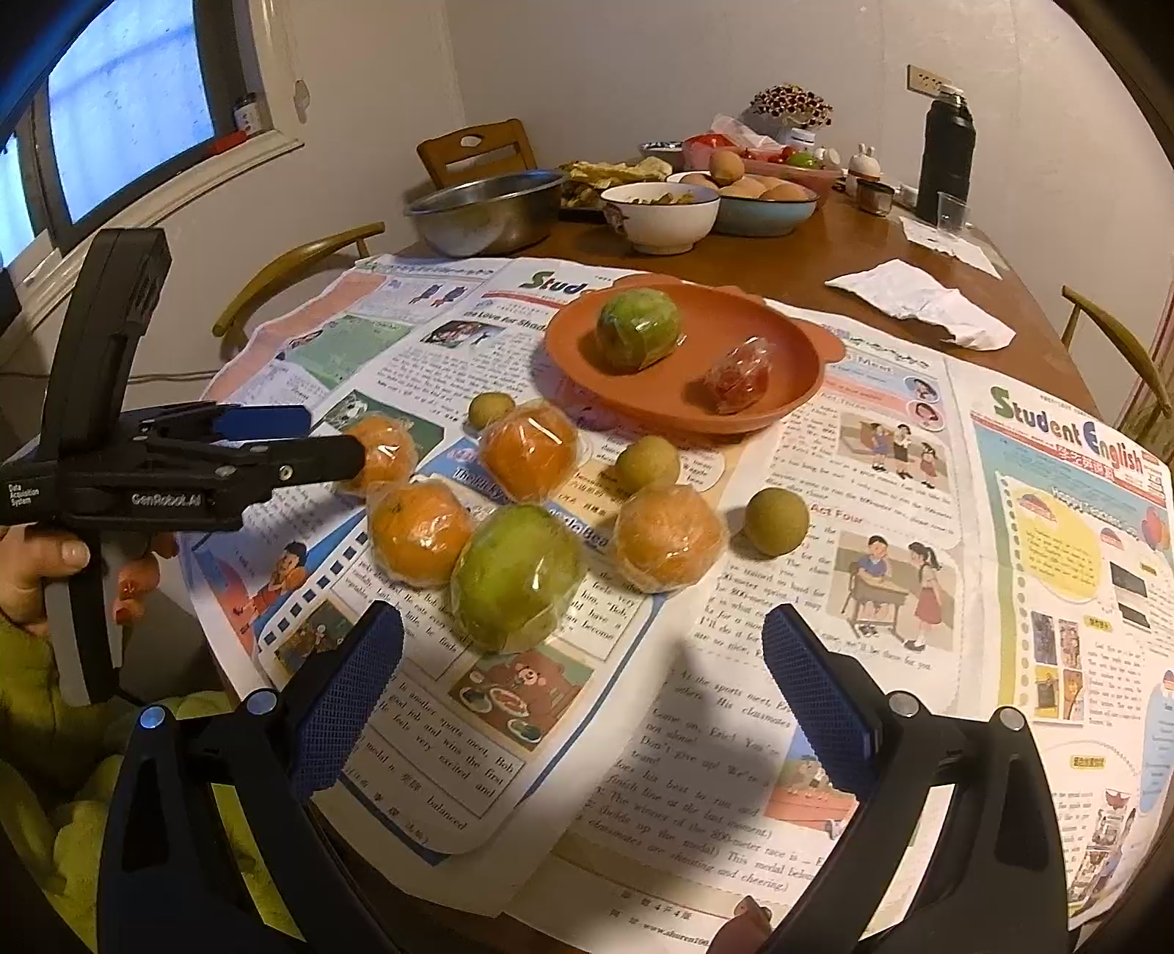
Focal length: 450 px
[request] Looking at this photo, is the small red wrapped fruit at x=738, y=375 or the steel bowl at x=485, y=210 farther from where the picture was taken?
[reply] Of the small red wrapped fruit at x=738, y=375 and the steel bowl at x=485, y=210, the one farther from the camera is the steel bowl.
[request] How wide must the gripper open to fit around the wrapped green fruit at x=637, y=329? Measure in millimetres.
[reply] The physical width of the wrapped green fruit at x=637, y=329 comes out to 49 millimetres.
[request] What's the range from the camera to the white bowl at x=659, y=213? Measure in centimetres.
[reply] The camera is separated from the white bowl at x=659, y=213 by 33.1 centimetres.
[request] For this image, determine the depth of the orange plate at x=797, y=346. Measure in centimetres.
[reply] In this image, the depth of the orange plate at x=797, y=346 is roughly 22.5 centimetres.
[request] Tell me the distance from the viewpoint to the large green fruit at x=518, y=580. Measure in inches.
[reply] In this image, the depth of the large green fruit at x=518, y=580 is roughly 5.1 inches.
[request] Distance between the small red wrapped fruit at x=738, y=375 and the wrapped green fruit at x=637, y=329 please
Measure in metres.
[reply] A straight line from the small red wrapped fruit at x=738, y=375 to the wrapped green fruit at x=637, y=329 would be 0.059 metres long.
